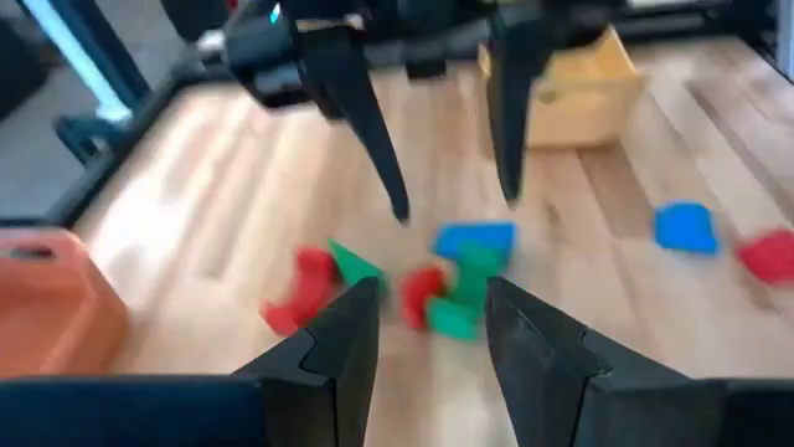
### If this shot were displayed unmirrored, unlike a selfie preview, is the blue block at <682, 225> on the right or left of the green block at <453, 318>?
Right

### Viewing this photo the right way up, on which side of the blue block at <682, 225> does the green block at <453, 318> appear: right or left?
Left

